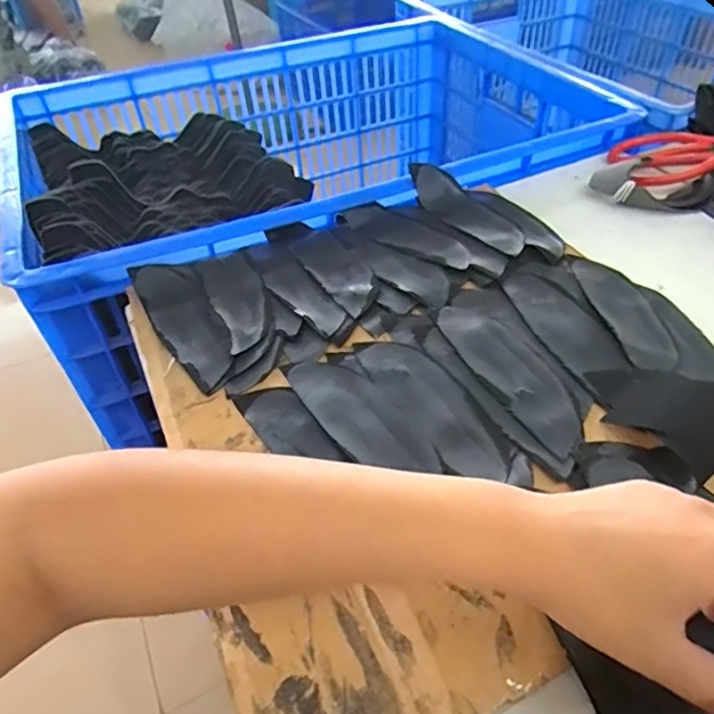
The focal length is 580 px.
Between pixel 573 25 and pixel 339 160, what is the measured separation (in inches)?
26.68

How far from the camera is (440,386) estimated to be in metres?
0.38

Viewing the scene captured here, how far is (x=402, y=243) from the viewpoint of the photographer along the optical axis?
0.50 metres

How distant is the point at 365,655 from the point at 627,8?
4.521 feet

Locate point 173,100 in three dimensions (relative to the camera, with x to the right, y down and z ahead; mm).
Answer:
(-269, -376, 844)

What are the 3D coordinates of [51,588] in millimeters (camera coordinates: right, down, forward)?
(-115, 87, 224)

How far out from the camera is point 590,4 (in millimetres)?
1209

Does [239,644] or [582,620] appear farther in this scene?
[239,644]

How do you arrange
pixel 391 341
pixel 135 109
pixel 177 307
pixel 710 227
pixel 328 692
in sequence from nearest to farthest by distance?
pixel 328 692
pixel 391 341
pixel 177 307
pixel 710 227
pixel 135 109

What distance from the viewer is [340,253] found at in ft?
1.62

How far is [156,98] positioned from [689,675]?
0.89 m

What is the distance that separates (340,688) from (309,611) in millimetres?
38

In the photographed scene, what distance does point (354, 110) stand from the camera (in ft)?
3.21

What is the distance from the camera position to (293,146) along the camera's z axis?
3.210 feet

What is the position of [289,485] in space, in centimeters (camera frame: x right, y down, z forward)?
(-2.8, 5.2, 23.9)

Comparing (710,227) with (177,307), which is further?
(710,227)

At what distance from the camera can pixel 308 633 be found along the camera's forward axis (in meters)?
0.28

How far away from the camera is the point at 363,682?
26.7 cm

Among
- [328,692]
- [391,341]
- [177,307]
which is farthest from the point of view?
[177,307]

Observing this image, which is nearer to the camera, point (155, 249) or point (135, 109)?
point (155, 249)

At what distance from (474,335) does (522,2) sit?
3.530 ft

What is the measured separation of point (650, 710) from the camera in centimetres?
24.8

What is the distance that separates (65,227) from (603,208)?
0.49m
